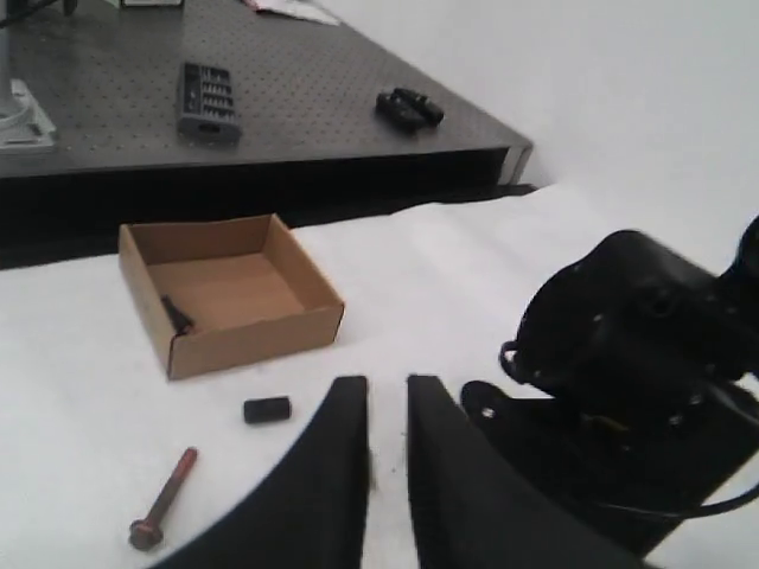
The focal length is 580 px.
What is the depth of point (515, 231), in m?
0.83
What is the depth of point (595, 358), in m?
0.23
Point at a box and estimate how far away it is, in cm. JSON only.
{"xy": [255, 331], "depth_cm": 46.9}
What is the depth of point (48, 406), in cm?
41.0
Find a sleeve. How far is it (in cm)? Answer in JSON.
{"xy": [267, 410], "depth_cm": 44.0}
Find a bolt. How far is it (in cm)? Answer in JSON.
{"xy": [161, 516], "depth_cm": 36.0}
